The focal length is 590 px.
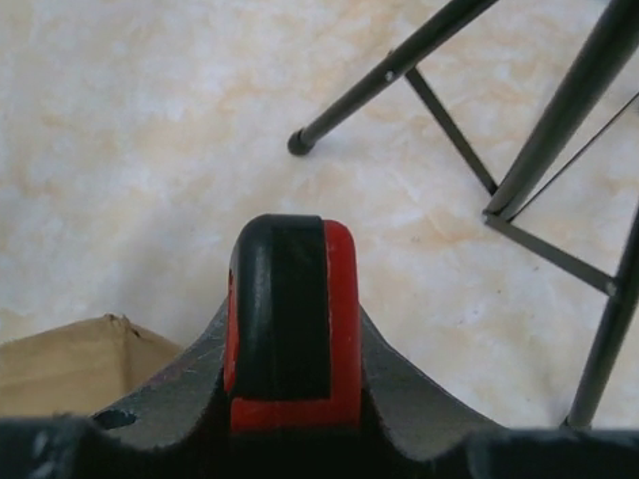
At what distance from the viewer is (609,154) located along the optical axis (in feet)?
1.458

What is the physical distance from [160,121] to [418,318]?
254mm

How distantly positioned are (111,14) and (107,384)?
392 mm

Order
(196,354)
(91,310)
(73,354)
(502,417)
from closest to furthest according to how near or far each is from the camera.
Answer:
(196,354), (73,354), (502,417), (91,310)

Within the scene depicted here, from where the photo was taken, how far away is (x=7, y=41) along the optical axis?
1.644 feet

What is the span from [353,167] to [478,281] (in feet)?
0.411

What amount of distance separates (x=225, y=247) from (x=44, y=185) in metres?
0.156

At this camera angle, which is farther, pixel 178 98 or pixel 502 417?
pixel 178 98

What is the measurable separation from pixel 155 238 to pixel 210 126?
10.0 centimetres

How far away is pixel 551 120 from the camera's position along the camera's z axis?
28.9 cm

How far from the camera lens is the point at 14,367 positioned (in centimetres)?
22.5

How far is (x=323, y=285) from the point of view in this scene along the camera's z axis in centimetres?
8.0

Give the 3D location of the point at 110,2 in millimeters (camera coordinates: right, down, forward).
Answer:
(-185, -210, 510)

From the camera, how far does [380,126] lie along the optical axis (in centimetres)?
46.0

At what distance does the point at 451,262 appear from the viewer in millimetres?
423

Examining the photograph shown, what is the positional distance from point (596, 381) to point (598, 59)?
175 millimetres

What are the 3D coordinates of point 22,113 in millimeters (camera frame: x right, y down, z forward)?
(-245, -104, 477)

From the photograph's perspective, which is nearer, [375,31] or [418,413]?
[418,413]

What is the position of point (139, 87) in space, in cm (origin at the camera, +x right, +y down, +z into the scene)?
(-14.9, -12.6, 48.0)

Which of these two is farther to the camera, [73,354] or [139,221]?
[139,221]

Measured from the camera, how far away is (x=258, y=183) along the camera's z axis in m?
0.449

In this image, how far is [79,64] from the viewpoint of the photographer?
490 millimetres

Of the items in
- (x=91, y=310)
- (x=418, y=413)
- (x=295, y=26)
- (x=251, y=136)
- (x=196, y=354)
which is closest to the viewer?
(x=418, y=413)
